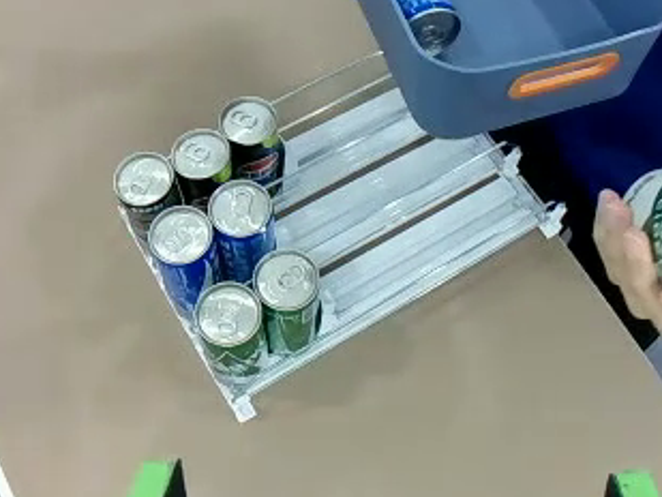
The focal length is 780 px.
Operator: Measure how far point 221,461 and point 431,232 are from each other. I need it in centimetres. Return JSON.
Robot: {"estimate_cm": 30.2}
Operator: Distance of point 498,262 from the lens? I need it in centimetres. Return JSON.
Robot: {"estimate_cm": 75.8}
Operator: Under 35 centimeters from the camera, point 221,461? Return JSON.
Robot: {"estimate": false}
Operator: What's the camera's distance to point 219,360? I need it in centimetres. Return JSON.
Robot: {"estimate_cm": 60.9}
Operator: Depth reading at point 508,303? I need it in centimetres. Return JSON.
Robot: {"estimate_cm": 74.1}
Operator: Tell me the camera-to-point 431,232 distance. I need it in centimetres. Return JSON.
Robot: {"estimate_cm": 76.5}
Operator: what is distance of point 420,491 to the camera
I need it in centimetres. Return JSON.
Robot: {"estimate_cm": 66.4}
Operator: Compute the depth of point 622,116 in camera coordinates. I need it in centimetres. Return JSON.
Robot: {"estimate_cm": 75.9}
